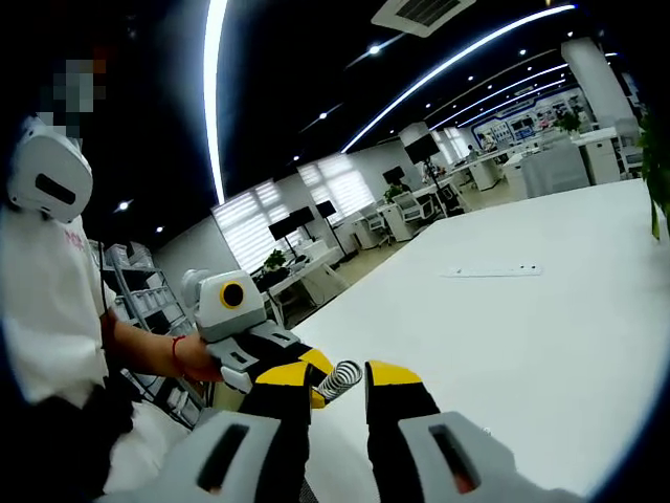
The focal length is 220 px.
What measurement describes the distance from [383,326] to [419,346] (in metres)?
0.151

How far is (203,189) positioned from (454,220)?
430.2 cm

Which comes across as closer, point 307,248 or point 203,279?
point 203,279

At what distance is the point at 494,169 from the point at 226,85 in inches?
239.07

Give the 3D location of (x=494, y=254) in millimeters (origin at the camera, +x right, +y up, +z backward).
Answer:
(456, 16, -534)

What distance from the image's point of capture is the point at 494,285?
419mm

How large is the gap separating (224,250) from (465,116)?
832.6 centimetres

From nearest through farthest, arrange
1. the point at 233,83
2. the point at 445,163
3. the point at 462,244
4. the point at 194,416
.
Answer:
the point at 462,244, the point at 194,416, the point at 233,83, the point at 445,163

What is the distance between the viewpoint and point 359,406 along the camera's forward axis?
32.7 cm

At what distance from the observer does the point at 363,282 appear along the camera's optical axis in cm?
94.4

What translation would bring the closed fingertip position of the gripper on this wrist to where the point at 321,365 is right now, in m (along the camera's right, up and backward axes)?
(-0.018, -0.022, -0.035)

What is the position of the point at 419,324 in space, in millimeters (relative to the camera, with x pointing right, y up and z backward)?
(183, -150, -470)

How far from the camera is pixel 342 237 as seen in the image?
5.426m

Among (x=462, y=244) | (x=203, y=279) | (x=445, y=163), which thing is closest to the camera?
(x=203, y=279)

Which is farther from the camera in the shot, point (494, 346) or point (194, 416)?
point (194, 416)

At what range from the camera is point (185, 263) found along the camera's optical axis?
153.24 inches

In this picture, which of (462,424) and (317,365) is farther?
(317,365)

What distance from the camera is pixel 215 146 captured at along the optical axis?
2.079 metres

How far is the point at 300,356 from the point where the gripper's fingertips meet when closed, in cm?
6.1

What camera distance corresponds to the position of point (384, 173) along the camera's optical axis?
6007 mm

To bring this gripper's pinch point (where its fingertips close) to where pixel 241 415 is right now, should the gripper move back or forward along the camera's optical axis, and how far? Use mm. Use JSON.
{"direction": "back", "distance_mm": 72}

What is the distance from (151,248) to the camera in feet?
11.693

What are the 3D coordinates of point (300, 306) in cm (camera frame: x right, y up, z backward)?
(-63.6, -76.9, -350.6)

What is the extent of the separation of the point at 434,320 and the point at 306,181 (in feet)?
17.350

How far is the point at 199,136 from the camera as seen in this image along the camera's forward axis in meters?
2.218

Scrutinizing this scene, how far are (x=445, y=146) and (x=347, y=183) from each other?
3.696 meters

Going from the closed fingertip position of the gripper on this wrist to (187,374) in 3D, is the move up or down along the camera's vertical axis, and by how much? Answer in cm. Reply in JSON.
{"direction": "down", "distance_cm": 8.8}
